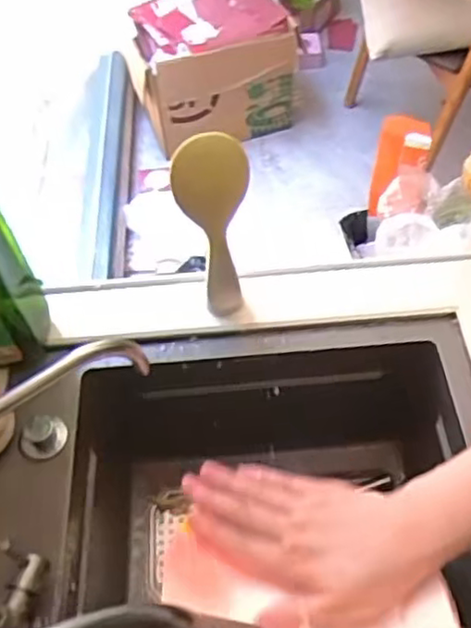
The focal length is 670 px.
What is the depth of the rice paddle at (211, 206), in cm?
60.2
